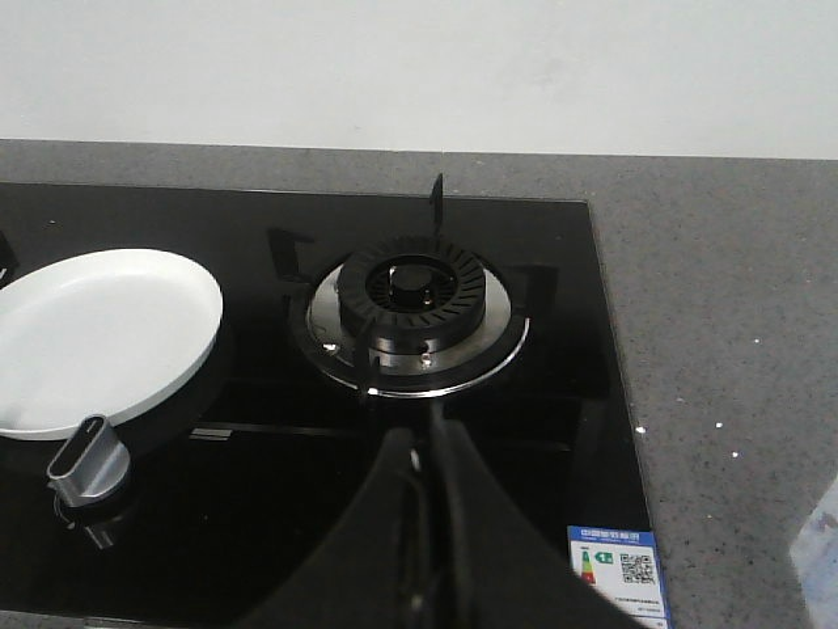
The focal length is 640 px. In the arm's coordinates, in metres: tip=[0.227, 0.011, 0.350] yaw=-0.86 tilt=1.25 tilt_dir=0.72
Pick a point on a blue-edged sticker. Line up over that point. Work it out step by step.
Blue-edged sticker: at (610, 566)
Where the gripper would land: below the picture
Error right in the picture ≈ 0.086 m
Error up in the picture ≈ 0.106 m
Picture right, in the arm's axes = (cos(yaw), sin(yaw)) = (cos(-0.86), sin(-0.86)) = (0.652, -0.758)
Picture up, in the arm's axes = (-sin(yaw), cos(yaw)) = (0.758, 0.652)
Move = error right × picture right + error up × picture up = 0.086 × (0.652, -0.758) + 0.106 × (0.758, 0.652) = (0.136, 0.004) m
Target = tip + move = (0.227, 0.011) + (0.136, 0.004) = (0.363, 0.015) m
Distance to move = √(0.136² + 0.004²) = 0.136 m
Lined up before moving (within 0.02 m)? 0.136 ≥ 0.02, so no
